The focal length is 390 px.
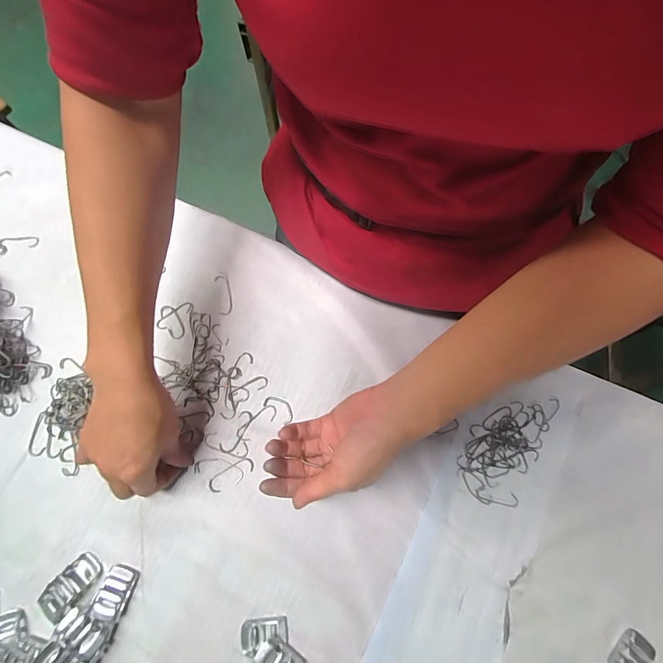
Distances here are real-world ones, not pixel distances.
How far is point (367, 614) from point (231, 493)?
0.521 ft

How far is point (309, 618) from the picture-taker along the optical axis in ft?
1.12

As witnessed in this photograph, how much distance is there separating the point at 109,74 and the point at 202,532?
14.15 inches

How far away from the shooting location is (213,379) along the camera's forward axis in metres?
0.40

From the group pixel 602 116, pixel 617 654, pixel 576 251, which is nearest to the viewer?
pixel 602 116

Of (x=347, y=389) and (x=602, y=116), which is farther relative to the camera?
(x=347, y=389)

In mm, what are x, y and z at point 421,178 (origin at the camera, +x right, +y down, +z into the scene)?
(58, -99, 252)

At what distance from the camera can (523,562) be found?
13.81 inches

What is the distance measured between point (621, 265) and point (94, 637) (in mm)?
484

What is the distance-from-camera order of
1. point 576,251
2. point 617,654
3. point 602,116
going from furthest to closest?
point 617,654, point 576,251, point 602,116

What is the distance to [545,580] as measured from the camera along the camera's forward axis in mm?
346

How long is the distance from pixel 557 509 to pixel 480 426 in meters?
0.10

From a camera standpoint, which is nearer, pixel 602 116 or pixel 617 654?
pixel 602 116

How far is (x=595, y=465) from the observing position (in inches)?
14.64

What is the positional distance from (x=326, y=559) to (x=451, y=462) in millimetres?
144

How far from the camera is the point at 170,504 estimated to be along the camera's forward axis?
14.48 inches

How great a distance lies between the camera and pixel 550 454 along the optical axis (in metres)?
0.38

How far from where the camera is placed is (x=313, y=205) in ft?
1.11

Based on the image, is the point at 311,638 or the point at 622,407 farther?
the point at 622,407

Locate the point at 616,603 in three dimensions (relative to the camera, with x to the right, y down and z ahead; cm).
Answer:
(24.9, 23.7, 34.2)

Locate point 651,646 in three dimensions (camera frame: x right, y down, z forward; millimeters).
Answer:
(270, 266, 330)

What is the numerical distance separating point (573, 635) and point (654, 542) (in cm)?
11.0

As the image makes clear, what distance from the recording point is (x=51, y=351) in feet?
1.35
